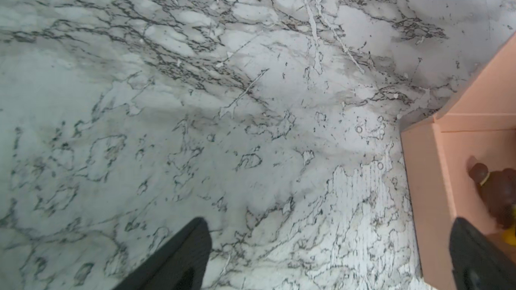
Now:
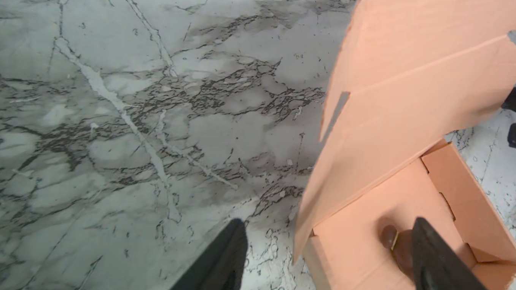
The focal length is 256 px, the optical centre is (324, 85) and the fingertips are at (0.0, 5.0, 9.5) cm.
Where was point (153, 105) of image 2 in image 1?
out of view
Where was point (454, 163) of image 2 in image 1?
out of view
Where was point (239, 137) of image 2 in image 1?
[372, 36]
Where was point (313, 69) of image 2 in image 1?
[440, 11]
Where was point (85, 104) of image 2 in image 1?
out of view
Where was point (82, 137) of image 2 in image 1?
out of view
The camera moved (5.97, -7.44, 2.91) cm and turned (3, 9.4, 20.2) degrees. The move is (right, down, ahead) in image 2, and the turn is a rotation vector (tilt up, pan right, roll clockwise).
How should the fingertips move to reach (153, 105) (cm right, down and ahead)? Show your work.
Same point in image 1: out of view, so can't triangulate
Depth by eye ≈ 19.3 cm
Right of the camera = (x - centre x) × depth / focal length = (153 - 324) × 19.3 / 256 = -12.9 cm
Down from the camera = (y - centre y) × depth / focal length = (105 - 85) × 19.3 / 256 = 1.5 cm
Offset = (right, down, depth) - fingertips = (-12.9, 1.5, 19.3) - (0.0, 5.0, 9.5) = (-12.9, -3.5, 9.8) cm
Is that point where the fingertips would close? no
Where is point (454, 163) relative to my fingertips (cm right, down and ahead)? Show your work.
Same point in image 1: out of view, so can't triangulate
Depth by eye ≈ 22.9 cm
Right of the camera ≈ 11.6 cm
Down from the camera ≈ 6.6 cm
Offset = (right, down, depth) - fingertips = (11.6, 6.6, 22.9) - (0.0, 5.0, 9.5) = (11.6, 1.6, 13.4) cm
Is that point where the fingertips would close? no
